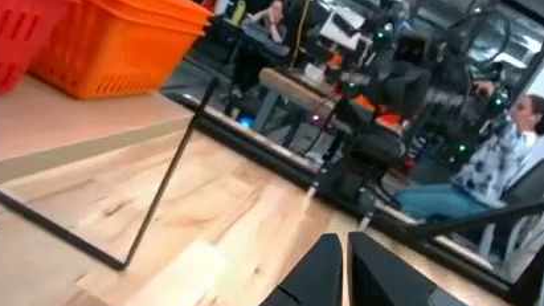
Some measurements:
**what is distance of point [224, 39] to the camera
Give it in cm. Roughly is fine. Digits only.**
406

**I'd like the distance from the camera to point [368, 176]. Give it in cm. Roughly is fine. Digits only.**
75

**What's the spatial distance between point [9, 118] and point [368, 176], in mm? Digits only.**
621

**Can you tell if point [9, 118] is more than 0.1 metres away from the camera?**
Yes.

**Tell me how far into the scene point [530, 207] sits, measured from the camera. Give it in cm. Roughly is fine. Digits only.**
69

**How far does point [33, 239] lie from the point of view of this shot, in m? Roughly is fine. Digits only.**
0.36

